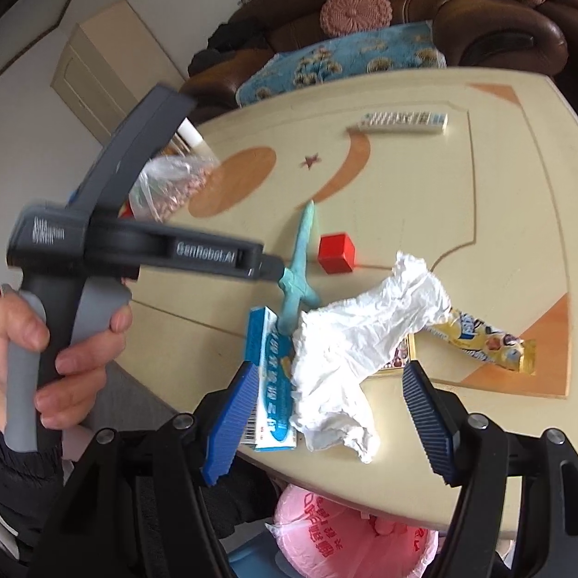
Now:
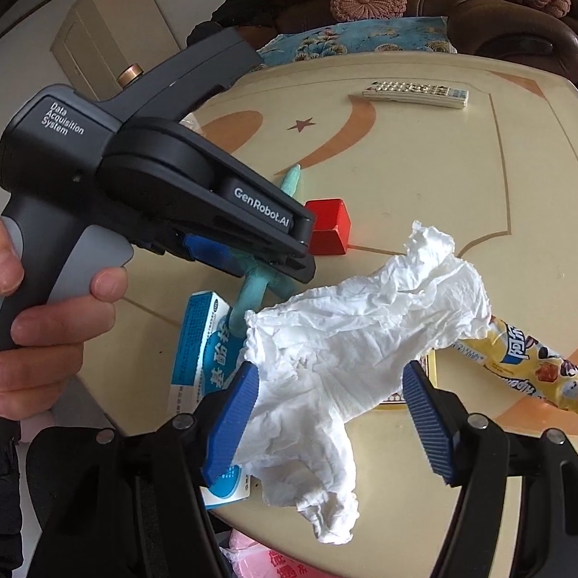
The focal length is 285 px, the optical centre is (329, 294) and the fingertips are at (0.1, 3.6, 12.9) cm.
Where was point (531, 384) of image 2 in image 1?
[484, 352]
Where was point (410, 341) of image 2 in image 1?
[395, 329]
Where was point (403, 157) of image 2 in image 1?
[392, 188]
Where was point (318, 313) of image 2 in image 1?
[338, 316]
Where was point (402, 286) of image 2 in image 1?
[392, 296]
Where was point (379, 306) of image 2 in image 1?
[381, 309]
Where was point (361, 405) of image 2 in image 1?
[368, 371]
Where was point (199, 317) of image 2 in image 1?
[258, 324]
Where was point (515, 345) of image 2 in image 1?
[466, 326]
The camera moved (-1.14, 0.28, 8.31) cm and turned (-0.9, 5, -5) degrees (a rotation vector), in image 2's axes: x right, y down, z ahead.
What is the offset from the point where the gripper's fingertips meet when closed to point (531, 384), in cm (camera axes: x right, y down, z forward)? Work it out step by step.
In image 1: (484, 352)
Lens distortion: too large to triangulate
Estimated depth ≈ 11.8 cm
Right of the camera ≈ 10.8 cm
Down from the camera ≈ 4.8 cm
Offset = (right, down, depth) - fingertips = (10.8, 4.8, 11.8) - (0.1, 3.6, 12.9) = (10.7, 1.2, -1.1) cm
Between the fingers? no
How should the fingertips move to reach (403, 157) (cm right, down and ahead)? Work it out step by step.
In image 1: (392, 188)
Lens distortion: too large to triangulate
Estimated depth ≈ 24.7 cm
Right of the camera ≈ 7.2 cm
Down from the camera ≈ -13.2 cm
Offset = (right, down, depth) - fingertips = (7.2, -13.2, 24.7) - (0.1, 3.6, 12.9) = (7.1, -16.8, 11.8) cm
Between the fingers? no
